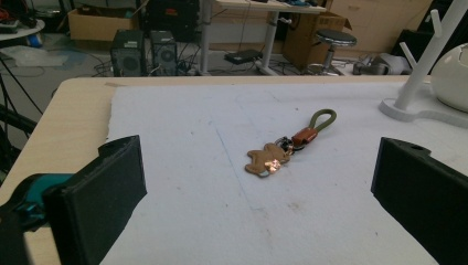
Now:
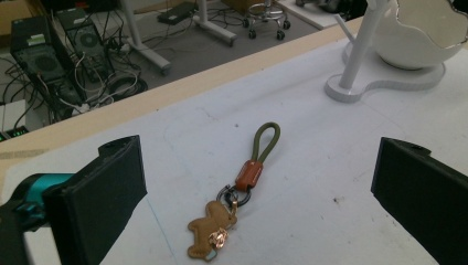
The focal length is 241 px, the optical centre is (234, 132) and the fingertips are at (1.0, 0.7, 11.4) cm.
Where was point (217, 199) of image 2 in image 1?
[275, 143]
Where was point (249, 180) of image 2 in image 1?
[305, 137]
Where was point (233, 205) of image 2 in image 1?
[288, 149]
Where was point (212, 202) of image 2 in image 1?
[270, 144]
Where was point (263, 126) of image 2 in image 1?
[321, 110]
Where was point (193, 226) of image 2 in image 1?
[252, 153]
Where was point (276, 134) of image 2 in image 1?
[332, 117]
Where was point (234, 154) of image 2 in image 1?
[292, 124]
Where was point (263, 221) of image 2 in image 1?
[311, 168]
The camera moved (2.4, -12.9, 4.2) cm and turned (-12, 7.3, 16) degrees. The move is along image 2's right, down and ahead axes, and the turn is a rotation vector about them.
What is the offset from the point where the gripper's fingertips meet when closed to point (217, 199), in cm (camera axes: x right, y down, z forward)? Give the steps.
Same point in image 1: (275, 143)
Lens distortion: small
With the camera's turn undone = (275, 143) rotated by (12, -7.3, -16) degrees = (239, 85)
Shift in y = 85 - 199 = -114 px
Pixels from centre = 85 - 132 = -47 px
Depth = (focal length * move down - pixels from centre * move ahead) / shift = (241 * (-12.9) - (-47) * 4.2) / (-114) = (-3108.9 - (-197.4)) / (-114) = -2911.5 / (-114) = 25.5 cm
Right of the camera = (x - centre x) * depth / focal length = (217 - 234) * 25.5 / 241 = -1.8 cm
Down from the camera = (y - centre y) * depth / focal length = (199 - 132) * 25.5 / 241 = 7.1 cm
Offset = (right, down, depth) - fingertips = (-1.8, 7.1, 25.5) - (1.0, 0.7, 11.4) = (-2.8, 6.4, 14.1) cm
Between the fingers? no
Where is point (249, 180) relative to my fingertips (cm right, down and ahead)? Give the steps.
Same point in image 1: (305, 137)
Lens distortion: small
With the camera's turn undone = (305, 137) rotated by (12, -7.3, -16) degrees = (266, 71)
Shift in y = 71 - 180 = -109 px
Pixels from centre = 71 - 132 = -61 px
Depth = (focal length * move down - pixels from centre * move ahead) / shift = (241 * (-12.9) - (-61) * 4.2) / (-109) = (-3108.9 - (-256.2)) / (-109) = -2852.7 / (-109) = 26.2 cm
Right of the camera = (x - centre x) * depth / focal length = (249 - 234) * 26.2 / 241 = 1.6 cm
Down from the camera = (y - centre y) * depth / focal length = (180 - 132) * 26.2 / 241 = 5.2 cm
Offset = (right, down, depth) - fingertips = (1.6, 5.2, 26.2) - (1.0, 0.7, 11.4) = (0.6, 4.5, 14.8) cm
Between the fingers? no
